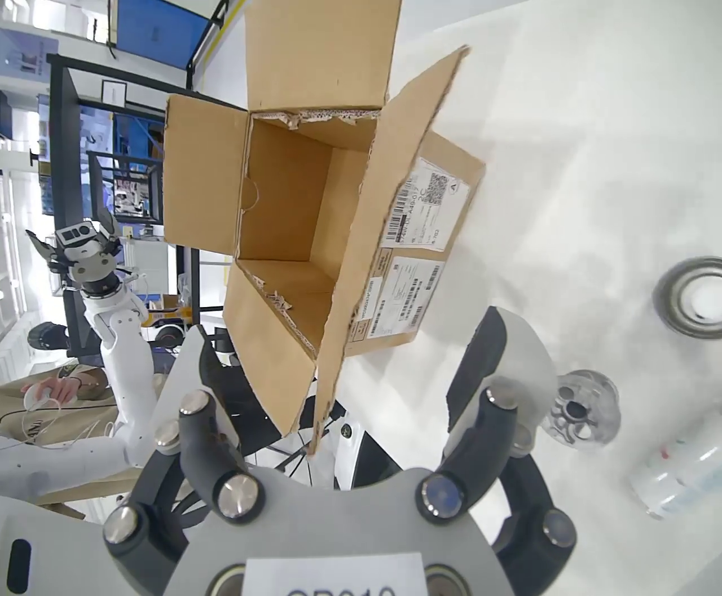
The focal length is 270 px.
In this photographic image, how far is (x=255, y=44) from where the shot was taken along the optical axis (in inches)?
12.49

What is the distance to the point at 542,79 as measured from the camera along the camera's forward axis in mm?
237

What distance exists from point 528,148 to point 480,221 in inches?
3.25

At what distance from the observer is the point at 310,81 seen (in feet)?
0.804

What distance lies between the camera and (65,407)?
2.492ft

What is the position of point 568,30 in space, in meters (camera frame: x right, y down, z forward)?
(0.196, -0.241, 0.214)

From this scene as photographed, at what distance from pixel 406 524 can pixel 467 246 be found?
304 mm

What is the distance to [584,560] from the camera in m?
0.233

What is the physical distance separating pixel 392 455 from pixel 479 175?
1.369ft

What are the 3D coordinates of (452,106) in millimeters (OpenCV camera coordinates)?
(119, -224, 311)

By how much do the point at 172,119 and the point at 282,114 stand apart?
205 mm

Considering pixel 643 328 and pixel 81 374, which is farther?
pixel 81 374

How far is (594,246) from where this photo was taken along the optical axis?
0.223 m

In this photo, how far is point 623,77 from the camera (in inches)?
7.53

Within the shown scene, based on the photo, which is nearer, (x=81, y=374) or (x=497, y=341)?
(x=497, y=341)

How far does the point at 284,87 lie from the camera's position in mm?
285

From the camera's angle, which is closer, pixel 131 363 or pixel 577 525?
pixel 577 525
